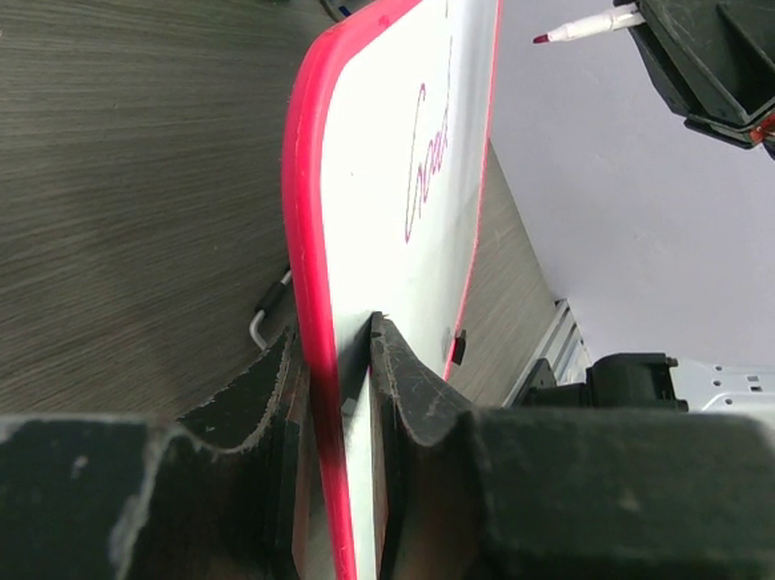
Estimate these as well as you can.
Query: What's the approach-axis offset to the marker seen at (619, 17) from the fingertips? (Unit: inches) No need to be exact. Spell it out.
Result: Six inches
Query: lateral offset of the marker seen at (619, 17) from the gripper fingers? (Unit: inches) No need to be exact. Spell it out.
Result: Right by five inches
